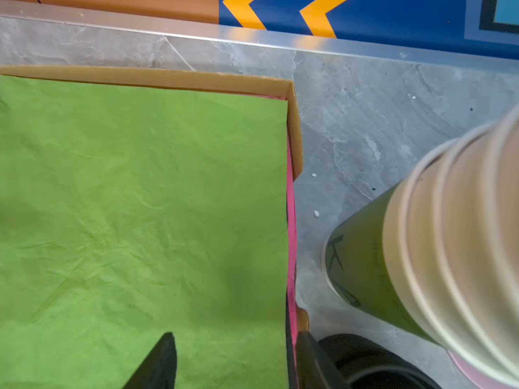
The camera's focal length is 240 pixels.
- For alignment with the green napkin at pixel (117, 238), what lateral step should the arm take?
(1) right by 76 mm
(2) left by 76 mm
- 2
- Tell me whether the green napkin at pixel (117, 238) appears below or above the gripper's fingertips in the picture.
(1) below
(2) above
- 2
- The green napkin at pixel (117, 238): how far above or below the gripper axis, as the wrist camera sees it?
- up by 6 mm
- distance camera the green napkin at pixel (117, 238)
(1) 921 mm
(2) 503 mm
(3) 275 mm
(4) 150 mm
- 4
